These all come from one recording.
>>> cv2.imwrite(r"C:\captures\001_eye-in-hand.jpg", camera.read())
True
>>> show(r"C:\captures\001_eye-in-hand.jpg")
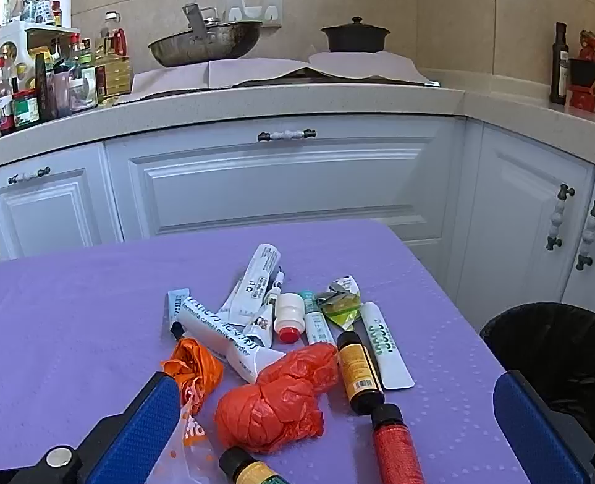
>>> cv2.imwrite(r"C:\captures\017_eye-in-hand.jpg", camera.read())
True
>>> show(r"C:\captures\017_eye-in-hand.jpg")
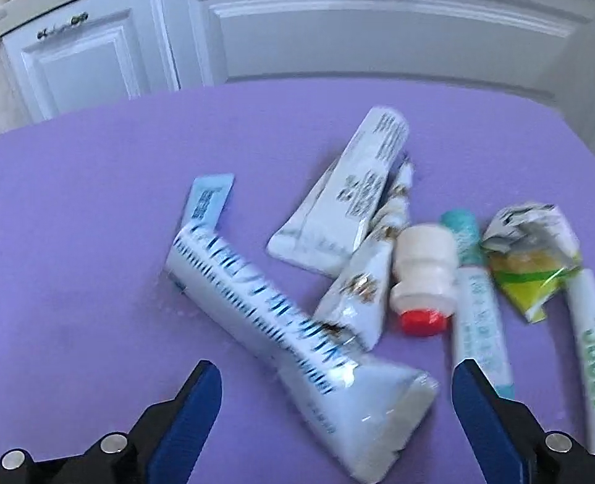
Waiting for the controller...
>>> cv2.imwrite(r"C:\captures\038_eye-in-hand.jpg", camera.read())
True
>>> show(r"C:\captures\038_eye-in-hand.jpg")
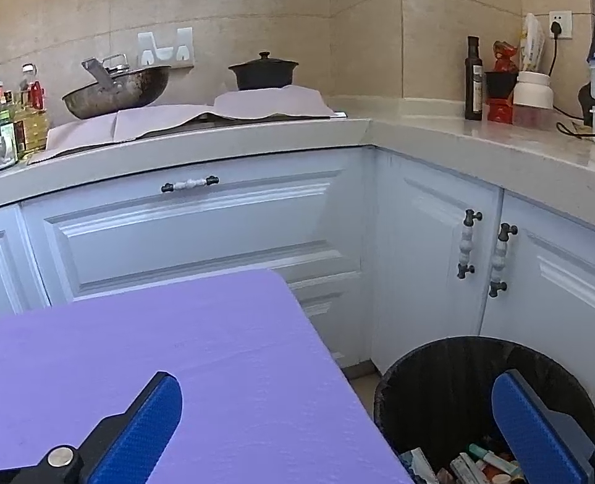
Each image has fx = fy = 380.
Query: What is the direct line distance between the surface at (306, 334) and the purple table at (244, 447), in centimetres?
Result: ~15.4cm
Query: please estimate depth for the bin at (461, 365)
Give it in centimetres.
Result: ~45.6cm
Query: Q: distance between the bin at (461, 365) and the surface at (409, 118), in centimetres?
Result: ~57.6cm
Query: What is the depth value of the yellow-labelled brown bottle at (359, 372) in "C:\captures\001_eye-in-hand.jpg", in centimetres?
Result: ~24.3cm
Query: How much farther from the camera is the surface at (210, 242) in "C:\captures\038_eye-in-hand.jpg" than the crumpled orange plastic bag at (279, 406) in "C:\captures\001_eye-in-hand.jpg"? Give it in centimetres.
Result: 61.1cm
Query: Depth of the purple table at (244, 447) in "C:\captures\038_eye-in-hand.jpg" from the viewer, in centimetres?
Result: ~25.2cm
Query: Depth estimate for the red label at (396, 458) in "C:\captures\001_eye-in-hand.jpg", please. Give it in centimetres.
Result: ~18.0cm
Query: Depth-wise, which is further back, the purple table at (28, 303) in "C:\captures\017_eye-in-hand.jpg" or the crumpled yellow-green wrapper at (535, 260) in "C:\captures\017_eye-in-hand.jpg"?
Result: the purple table
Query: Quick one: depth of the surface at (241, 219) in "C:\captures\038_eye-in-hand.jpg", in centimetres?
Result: ~81.8cm
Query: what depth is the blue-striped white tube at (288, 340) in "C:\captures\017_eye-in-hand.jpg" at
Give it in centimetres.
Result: ~10.8cm
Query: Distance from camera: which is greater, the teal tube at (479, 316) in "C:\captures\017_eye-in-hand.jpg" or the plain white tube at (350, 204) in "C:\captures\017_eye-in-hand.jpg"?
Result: the plain white tube
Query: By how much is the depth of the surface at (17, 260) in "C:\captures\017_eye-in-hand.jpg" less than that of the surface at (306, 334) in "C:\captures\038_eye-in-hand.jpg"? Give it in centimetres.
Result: 19.2cm
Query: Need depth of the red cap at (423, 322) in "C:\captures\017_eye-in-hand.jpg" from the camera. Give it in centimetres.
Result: ~12.8cm
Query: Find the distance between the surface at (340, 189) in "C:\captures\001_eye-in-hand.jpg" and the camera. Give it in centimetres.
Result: ~83.3cm
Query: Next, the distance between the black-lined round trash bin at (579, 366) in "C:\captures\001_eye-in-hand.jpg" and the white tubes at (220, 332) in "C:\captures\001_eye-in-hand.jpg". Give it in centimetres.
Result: ~49.0cm
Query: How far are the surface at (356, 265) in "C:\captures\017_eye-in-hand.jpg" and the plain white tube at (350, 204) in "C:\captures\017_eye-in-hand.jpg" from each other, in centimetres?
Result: ~3.5cm
